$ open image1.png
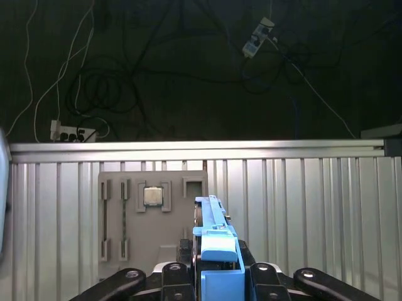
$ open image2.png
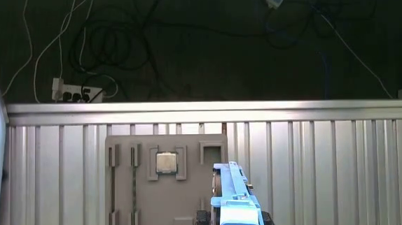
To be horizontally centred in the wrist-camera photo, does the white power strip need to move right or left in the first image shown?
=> right
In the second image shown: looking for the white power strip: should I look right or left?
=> left
